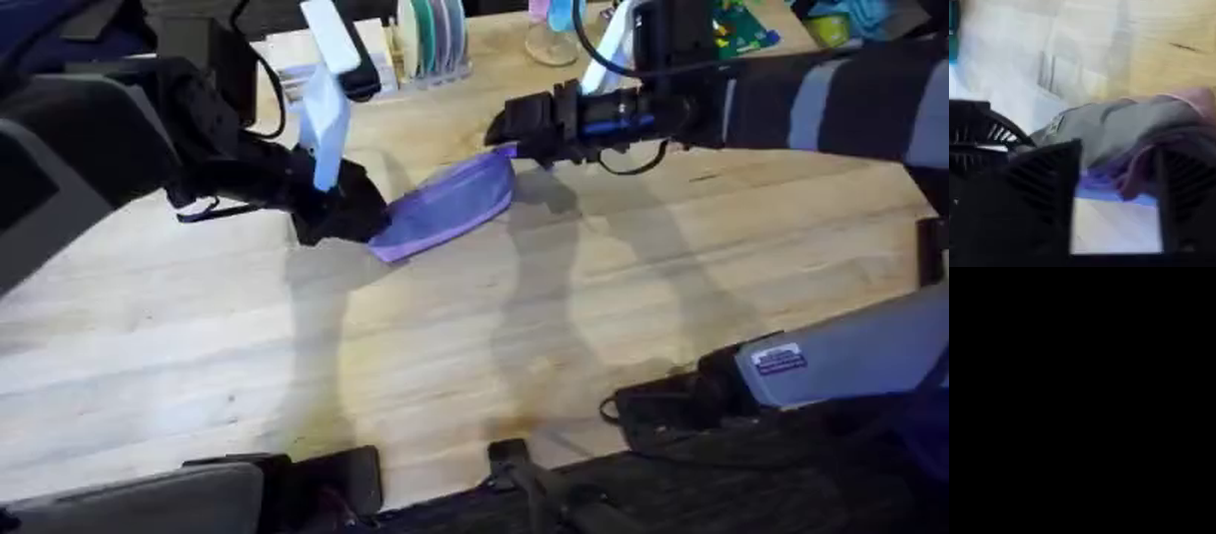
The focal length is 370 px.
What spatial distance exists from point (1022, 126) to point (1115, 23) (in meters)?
0.248

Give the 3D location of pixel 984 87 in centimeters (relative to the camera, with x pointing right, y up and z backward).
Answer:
(-18.1, 8.5, -70.0)

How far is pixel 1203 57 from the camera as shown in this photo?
0.872ft

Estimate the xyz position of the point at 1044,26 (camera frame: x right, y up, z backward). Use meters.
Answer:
(-0.049, 0.140, -0.484)

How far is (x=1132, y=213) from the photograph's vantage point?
345 mm

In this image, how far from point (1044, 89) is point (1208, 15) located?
27.0 centimetres

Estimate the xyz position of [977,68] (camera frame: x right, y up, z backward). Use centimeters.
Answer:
(-20.0, 12.6, -72.7)

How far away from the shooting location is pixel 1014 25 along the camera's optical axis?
57.1 cm

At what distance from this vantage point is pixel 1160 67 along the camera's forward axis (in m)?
0.304

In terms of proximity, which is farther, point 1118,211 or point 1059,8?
point 1059,8

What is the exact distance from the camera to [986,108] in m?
0.340

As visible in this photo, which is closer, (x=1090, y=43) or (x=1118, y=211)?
(x=1118, y=211)

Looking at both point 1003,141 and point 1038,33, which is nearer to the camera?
point 1003,141

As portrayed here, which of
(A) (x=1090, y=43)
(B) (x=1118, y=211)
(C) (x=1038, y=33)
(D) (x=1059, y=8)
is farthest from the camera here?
(C) (x=1038, y=33)

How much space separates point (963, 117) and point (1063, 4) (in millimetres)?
194

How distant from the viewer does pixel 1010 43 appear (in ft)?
1.931

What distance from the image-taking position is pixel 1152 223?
32.2 cm

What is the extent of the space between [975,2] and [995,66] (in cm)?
17.4

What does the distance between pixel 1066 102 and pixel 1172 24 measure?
0.185 meters

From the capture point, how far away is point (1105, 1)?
0.368m

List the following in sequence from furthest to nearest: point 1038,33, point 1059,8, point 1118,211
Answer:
point 1038,33
point 1059,8
point 1118,211

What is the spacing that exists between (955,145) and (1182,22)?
0.221 metres

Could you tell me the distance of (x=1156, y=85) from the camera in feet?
1.015
